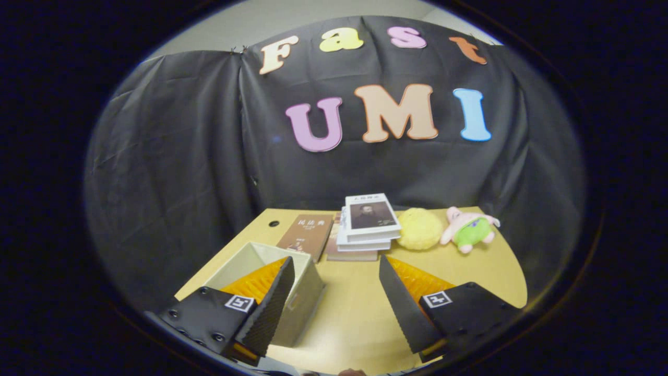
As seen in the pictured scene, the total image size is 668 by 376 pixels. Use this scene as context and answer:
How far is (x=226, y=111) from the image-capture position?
77.9cm

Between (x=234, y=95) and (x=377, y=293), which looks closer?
(x=377, y=293)

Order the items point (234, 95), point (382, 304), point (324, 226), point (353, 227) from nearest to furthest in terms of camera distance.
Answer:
point (382, 304)
point (353, 227)
point (324, 226)
point (234, 95)

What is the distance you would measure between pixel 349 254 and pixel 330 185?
52.3cm

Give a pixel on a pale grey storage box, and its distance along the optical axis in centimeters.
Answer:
[308,292], 32.1 centimeters

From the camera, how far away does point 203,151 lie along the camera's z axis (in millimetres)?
723

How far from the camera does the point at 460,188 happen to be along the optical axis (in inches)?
28.06

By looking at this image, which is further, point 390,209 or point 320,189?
point 320,189

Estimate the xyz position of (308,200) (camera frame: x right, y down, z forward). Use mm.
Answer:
(-180, 38, 1035)

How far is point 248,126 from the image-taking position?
0.881 metres

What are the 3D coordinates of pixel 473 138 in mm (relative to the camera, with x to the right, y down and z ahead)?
(650, -311, 580)

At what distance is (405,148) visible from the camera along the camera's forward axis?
29.03 inches

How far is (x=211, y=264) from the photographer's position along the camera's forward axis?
541mm

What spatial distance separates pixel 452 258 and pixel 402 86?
32.64 inches

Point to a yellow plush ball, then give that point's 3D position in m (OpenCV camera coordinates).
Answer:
(420, 228), at (0.263, 0.123, 0.491)

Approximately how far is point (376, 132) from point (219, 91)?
3.439 ft

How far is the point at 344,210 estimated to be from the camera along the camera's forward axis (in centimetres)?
70.9

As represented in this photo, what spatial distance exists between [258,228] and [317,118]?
27.77 inches

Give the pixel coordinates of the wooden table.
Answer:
(485, 271)

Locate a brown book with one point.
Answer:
(306, 234)

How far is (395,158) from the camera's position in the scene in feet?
2.551
